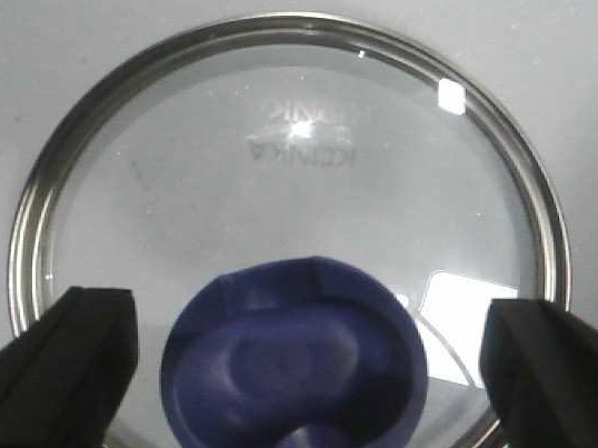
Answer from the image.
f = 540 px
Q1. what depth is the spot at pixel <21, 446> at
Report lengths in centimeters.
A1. Around 6.8 cm.

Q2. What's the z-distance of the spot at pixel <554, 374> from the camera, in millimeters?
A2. 83 mm, roughly.

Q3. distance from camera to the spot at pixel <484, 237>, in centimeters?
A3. The camera is 17.8 cm from the spot at pixel <484, 237>.

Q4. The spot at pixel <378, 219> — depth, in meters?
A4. It's roughly 0.177 m from the lens.

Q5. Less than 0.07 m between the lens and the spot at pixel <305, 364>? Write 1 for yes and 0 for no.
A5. 0

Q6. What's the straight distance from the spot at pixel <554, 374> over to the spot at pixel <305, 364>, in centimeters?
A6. Looks like 6.3 cm.

